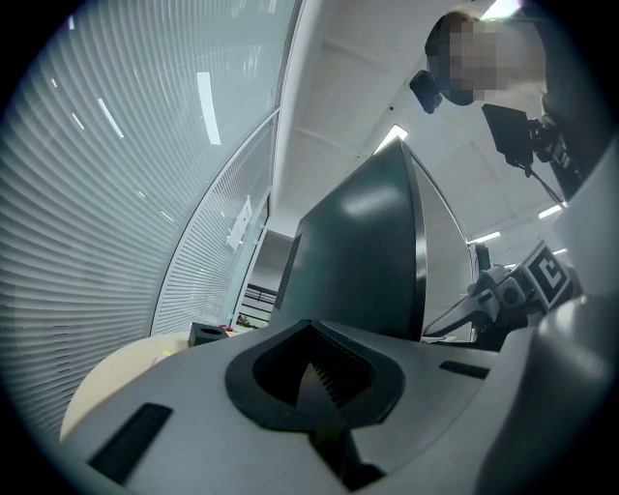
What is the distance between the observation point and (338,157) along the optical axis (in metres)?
2.48

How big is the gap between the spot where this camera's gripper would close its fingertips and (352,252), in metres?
0.09

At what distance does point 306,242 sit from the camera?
331mm

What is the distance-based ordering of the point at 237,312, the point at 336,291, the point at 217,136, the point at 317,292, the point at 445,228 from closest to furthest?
the point at 336,291 < the point at 317,292 < the point at 445,228 < the point at 217,136 < the point at 237,312

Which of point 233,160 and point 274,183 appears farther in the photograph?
point 274,183

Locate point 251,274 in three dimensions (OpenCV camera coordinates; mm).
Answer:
(-1158, 492, 2807)

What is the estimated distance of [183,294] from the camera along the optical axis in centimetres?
67.5

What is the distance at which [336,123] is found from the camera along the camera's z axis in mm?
1989

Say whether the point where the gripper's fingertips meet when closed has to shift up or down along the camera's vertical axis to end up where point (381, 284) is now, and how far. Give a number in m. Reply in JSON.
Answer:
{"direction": "up", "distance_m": 0.024}

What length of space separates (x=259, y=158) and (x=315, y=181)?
205.8 centimetres

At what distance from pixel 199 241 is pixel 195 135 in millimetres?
561

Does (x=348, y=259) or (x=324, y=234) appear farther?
(x=324, y=234)

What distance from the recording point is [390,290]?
105mm

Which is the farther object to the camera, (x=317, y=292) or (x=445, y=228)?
(x=445, y=228)

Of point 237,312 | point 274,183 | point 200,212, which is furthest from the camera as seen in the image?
point 237,312

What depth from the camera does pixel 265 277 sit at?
2.89 m

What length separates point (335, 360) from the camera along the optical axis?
7.7 centimetres

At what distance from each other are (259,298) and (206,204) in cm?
246.7

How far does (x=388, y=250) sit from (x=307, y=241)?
222 millimetres

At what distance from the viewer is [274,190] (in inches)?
85.25

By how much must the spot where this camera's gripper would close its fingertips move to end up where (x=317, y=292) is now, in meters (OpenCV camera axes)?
(0.004, 0.008, 0.093)

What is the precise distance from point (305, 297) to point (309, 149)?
117.50 inches

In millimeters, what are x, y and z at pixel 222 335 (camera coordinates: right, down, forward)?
(-274, 274, 385)

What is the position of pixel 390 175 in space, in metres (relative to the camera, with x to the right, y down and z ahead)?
(0.096, -0.089, 0.151)

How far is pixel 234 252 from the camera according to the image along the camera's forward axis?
1429 mm

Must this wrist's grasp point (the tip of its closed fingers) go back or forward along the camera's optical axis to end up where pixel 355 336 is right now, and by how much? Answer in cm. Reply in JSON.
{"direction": "back", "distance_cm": 3.2}

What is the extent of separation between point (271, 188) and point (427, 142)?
2.68 meters
